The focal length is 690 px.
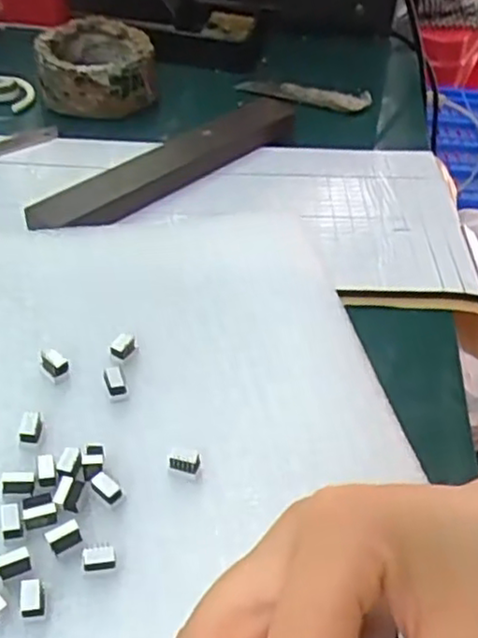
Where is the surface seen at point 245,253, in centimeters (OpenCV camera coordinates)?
(0.4, -3.6, 39.4)

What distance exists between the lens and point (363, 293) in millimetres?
390

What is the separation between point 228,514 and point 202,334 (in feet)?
0.337

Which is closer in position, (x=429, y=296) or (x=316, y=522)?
(x=316, y=522)

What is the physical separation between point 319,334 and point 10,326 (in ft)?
0.496

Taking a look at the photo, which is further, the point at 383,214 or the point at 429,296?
the point at 383,214

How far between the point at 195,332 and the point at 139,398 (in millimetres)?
51

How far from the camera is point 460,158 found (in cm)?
115.3

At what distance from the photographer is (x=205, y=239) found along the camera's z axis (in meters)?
0.400

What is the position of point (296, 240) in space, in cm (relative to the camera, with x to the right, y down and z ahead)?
(3.4, -4.5, 41.3)

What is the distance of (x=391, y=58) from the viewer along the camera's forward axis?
661 millimetres

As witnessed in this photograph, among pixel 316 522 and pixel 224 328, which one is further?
pixel 224 328

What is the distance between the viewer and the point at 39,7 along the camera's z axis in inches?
23.48

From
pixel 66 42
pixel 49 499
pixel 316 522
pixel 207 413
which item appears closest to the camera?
pixel 316 522

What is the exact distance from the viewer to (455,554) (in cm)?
16.6

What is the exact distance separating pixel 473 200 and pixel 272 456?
92.6cm

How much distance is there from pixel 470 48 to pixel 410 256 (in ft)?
3.974

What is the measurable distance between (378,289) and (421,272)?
0.029 m

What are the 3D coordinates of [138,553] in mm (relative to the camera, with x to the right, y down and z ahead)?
(-38, 89, 253)

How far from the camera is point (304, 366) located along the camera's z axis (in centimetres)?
33.5

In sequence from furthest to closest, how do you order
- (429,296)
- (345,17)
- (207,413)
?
(345,17) > (429,296) > (207,413)

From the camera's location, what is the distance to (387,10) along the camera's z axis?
65.5cm

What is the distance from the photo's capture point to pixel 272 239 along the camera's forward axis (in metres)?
0.410
